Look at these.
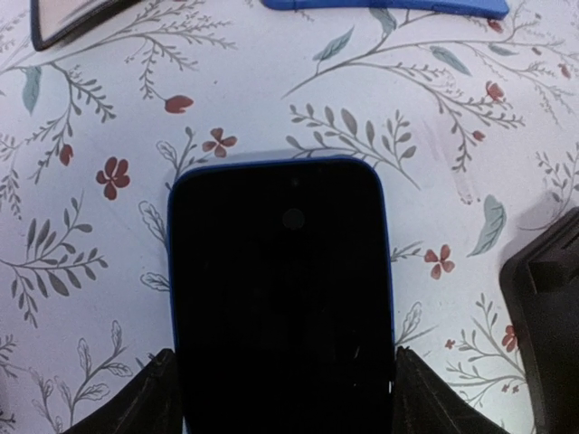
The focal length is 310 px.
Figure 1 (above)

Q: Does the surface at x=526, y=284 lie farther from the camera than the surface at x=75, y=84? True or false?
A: false
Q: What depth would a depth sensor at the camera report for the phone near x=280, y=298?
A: approximately 9.2 cm
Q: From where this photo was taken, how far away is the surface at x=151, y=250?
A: approximately 10.4 cm
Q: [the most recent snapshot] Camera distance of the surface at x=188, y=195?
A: approximately 9.7 cm
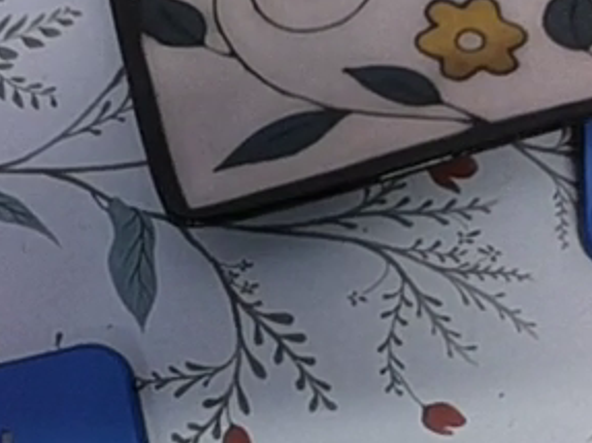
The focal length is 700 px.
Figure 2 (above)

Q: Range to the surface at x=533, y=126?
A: approximately 19.2 cm
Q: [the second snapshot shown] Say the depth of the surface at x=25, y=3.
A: approximately 23.8 cm
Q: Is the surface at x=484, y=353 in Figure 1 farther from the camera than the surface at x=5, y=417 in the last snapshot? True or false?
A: false
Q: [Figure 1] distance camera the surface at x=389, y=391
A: approximately 8.8 cm
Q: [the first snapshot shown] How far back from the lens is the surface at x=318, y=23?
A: approximately 12.3 cm
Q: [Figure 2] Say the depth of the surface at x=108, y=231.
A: approximately 20.8 cm
